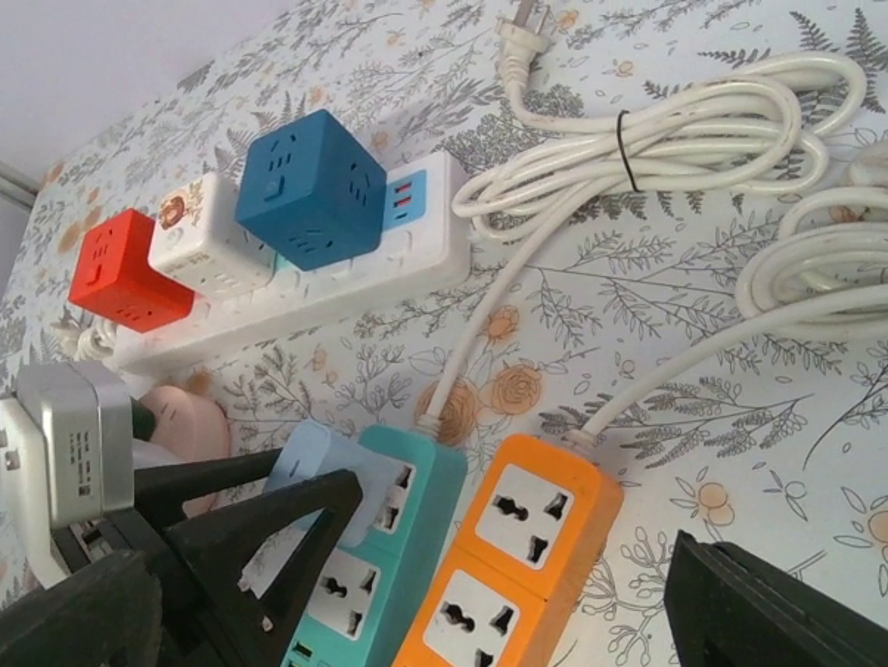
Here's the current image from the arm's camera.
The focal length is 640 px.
[request] Should the operator aim the camera further right or left to push the white charger @ 208,254 out of the frame sooner?
[reply] right
[request] With the picture turned half a revolution, where would the gripper lie relative to the light blue plug @ 316,453, left or right?
[reply] left
[request] To approach the light blue plug @ 316,453 from its side facing toward the gripper, should you come in from the right or left, in the camera's view?
[reply] right
[request] If a tape measure were stretched from the orange power strip @ 494,613 to the white charger @ 208,254, which way would it unroll in the image, right or left?
[reply] left
[request] Towing the white charger @ 208,254 and the light blue plug @ 316,453 away from the lens together, is the light blue plug @ 316,453 the trailing one?
[reply] yes
